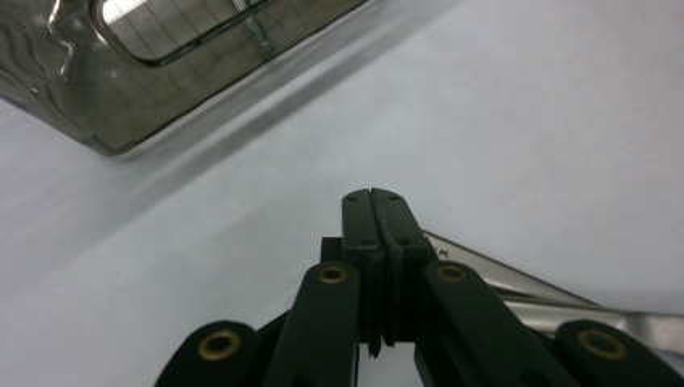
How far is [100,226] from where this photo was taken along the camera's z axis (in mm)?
130

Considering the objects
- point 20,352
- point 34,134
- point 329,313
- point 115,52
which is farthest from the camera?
point 34,134

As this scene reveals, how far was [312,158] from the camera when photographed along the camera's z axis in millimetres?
139

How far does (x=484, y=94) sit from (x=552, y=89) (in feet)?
0.099

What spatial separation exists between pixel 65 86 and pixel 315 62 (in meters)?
0.089

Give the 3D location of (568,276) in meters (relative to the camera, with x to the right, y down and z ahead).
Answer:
(0.084, 0.031, 0.129)

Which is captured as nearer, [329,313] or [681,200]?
[329,313]

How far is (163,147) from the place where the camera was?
13.8 cm

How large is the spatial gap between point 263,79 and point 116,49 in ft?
0.193

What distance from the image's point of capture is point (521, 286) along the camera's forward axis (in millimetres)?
122

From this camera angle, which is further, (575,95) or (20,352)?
(575,95)

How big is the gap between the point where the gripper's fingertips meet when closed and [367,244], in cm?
3.7

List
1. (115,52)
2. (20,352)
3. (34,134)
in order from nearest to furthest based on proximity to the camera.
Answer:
(115,52) → (20,352) → (34,134)

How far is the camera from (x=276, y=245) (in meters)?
0.130

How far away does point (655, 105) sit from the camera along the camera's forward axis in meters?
0.149

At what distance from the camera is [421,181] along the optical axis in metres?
0.138

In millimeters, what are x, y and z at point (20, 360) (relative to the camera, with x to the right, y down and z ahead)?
(-108, 56, 117)

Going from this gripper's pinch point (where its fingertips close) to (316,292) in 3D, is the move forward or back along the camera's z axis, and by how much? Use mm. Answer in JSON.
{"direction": "back", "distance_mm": 50}

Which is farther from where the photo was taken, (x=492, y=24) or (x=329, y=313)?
(x=492, y=24)

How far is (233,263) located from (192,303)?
1.9cm

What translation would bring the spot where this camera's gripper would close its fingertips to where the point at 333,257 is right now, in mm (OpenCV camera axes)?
(-12, 7, -32)

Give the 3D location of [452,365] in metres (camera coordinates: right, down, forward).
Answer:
(0.019, 0.030, 0.061)

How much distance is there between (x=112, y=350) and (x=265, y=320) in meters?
0.053

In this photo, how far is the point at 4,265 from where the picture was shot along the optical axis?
0.410 ft

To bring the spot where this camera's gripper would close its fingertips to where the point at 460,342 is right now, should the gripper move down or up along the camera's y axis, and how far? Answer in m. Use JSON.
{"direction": "down", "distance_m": 0.016}

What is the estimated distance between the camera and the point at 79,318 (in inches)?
4.77

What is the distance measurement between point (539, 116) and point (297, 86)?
4.03 inches
